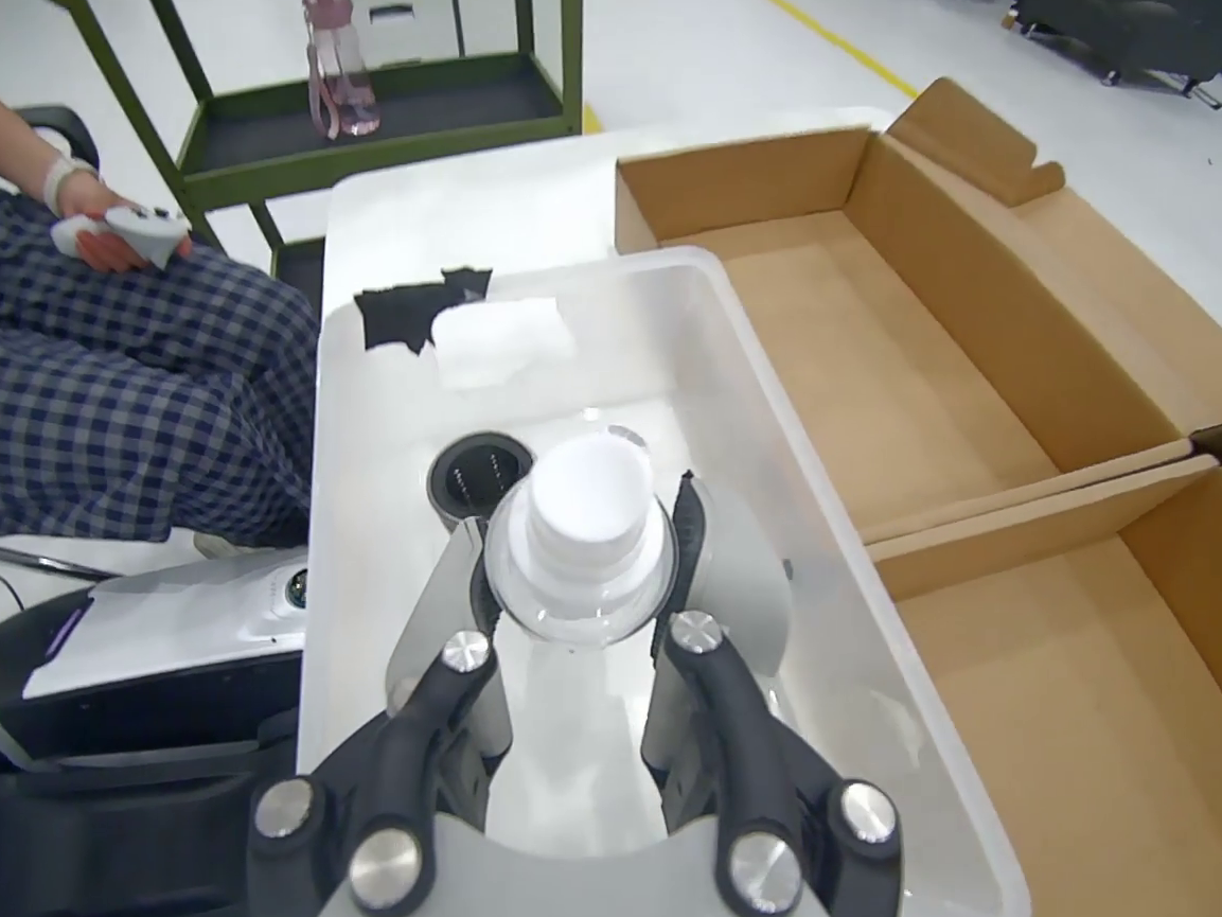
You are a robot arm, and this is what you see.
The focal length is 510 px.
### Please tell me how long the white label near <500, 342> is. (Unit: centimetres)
approximately 6.9 centimetres

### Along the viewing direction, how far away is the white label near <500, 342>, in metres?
approximately 0.266 metres

